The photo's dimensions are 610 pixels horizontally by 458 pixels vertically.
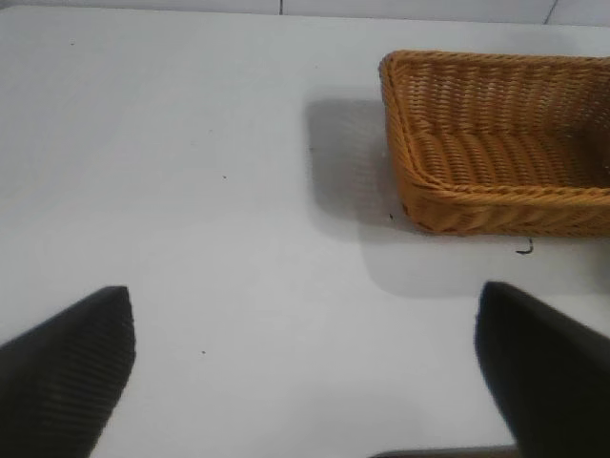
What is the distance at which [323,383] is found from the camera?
0.357m

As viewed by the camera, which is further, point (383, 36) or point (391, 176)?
point (383, 36)

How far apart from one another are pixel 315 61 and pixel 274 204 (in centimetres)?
23.9

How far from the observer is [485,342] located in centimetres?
12.0

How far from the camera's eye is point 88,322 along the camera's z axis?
10.0cm

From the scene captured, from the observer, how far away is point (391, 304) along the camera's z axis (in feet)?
1.313

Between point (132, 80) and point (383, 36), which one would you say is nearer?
point (132, 80)

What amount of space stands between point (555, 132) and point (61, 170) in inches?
19.86

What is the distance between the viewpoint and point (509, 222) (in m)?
0.413

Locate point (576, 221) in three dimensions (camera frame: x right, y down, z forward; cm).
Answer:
(22.2, 0.4, 41.5)

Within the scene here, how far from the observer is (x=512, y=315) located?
0.348 ft

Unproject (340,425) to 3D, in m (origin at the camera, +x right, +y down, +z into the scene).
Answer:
(0.020, 0.144, 0.341)

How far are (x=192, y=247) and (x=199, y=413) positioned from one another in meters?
0.137

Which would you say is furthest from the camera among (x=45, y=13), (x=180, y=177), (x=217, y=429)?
(x=45, y=13)

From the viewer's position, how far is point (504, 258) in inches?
17.28

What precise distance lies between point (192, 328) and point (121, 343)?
0.880ft

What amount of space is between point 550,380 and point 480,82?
17.96 inches

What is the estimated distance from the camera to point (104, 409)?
0.355 ft

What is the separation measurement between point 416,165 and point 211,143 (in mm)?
222

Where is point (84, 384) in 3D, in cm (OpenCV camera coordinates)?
(-4.5, 3.4, 9.9)

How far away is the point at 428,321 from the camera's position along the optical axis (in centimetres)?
39.5

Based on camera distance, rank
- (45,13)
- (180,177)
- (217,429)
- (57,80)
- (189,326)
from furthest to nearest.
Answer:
(45,13) → (57,80) → (180,177) → (189,326) → (217,429)
